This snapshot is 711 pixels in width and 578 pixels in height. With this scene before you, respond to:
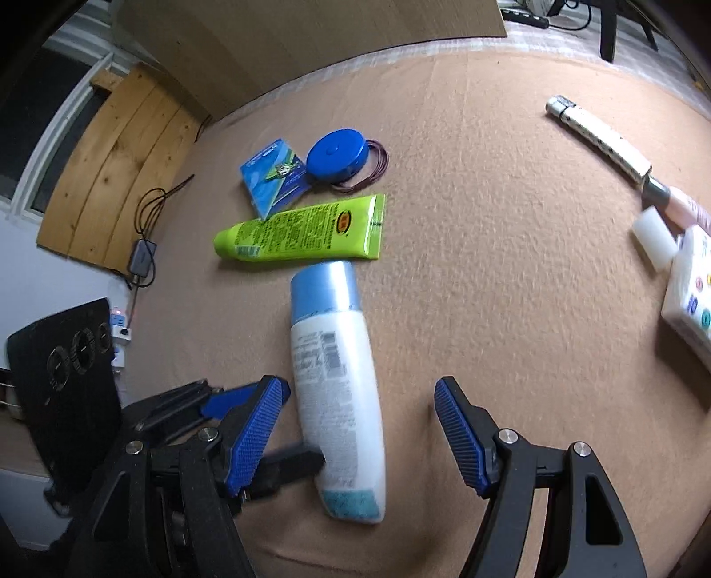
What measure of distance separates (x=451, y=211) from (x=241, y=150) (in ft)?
1.000

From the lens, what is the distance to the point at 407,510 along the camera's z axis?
11.9 cm

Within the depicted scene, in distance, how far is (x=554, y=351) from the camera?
103 millimetres

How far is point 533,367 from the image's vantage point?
10.7cm

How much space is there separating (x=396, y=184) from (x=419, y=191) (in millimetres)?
18

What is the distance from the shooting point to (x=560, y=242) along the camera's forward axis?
0.110 m

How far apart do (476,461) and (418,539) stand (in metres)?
0.096

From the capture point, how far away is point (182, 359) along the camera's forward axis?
26.0 centimetres

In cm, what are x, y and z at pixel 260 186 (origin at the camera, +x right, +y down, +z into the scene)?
(-8.9, -11.2, 22.4)

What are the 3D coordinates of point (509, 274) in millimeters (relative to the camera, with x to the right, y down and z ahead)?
(76, -17, 122)

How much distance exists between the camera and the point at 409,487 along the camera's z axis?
0.122m

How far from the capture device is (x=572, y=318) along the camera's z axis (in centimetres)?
10.1

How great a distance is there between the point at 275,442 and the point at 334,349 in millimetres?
97

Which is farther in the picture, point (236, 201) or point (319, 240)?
point (236, 201)

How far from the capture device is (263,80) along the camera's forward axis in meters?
0.311

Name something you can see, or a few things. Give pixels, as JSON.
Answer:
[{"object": "dark hair band", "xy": [378, 166]}, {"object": "slim stick", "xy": [600, 137]}]

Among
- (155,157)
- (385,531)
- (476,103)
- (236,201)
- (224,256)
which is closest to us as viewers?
(385,531)

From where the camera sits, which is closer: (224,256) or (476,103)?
(476,103)
